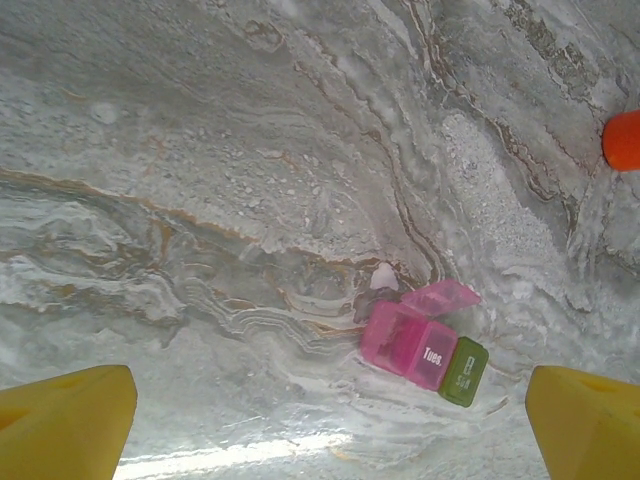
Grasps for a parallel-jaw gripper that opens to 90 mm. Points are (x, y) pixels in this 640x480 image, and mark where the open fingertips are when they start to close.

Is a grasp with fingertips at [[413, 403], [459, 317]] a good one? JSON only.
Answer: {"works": true}

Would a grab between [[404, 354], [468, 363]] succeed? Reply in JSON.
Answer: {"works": false, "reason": "finger_hits_object"}

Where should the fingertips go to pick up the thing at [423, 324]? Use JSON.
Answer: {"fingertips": [[396, 394], [449, 269]]}

